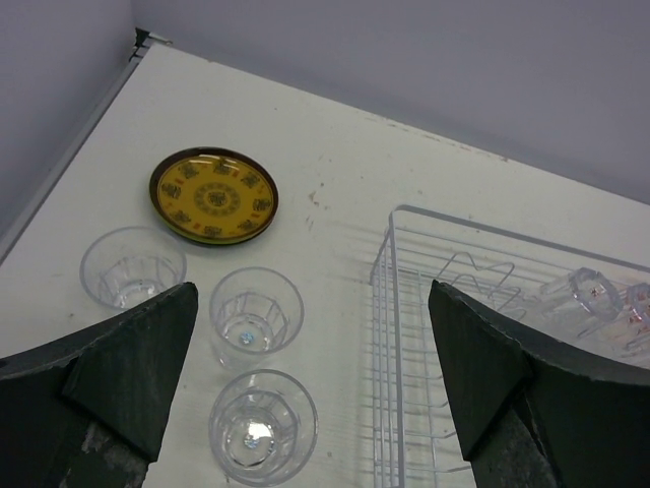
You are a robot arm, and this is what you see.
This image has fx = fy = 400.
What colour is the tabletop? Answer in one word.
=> White
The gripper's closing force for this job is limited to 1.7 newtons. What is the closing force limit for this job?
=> 1.7 newtons
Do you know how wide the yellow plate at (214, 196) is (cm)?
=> The yellow plate at (214, 196) is approximately 15.1 cm in width.
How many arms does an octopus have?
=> Eight arms
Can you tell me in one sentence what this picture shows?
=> A gripper with two dark fingers is above a white table holding clear cups, a round patterned dish and a wire rack with more clear cups in it.
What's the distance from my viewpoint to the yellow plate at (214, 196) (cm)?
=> The camera sees the yellow plate at (214, 196) at a depth of 49.3 cm.
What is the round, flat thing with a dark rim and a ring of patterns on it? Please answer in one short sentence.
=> It is a decorated plate.
